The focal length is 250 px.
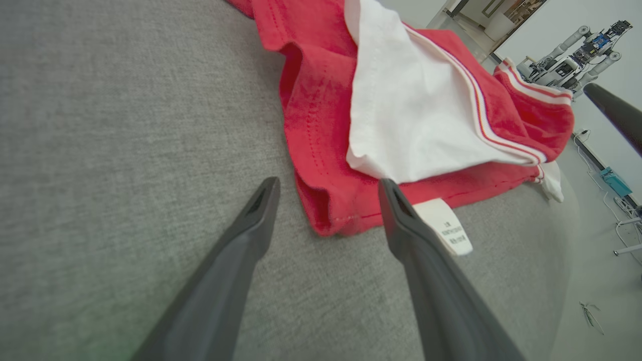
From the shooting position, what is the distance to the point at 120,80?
0.296 feet

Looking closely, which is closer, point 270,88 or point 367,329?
point 367,329

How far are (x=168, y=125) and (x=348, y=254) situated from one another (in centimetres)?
8.8

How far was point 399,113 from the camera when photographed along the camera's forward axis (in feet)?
0.419

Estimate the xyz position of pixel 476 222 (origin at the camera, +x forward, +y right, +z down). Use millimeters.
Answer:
(174, 112, 37)

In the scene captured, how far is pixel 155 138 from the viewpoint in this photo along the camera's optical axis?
0.086m

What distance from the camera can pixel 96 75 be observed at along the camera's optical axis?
0.283 ft

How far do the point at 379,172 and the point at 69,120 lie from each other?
0.390 feet

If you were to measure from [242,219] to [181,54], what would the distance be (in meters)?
0.087

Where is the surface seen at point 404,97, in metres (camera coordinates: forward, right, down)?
(0.129, 0.044, -0.040)

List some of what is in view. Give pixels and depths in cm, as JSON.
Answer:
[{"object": "label", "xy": [444, 226], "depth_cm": 12.0}]

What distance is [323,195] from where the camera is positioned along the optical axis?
4.11 inches

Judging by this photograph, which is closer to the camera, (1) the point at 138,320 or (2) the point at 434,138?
(1) the point at 138,320

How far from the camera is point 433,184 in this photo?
15.0 cm

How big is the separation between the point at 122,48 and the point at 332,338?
0.142 meters

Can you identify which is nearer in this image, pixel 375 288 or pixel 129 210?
pixel 129 210

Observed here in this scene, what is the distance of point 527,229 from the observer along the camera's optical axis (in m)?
0.219

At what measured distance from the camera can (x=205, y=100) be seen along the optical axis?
10.5 cm
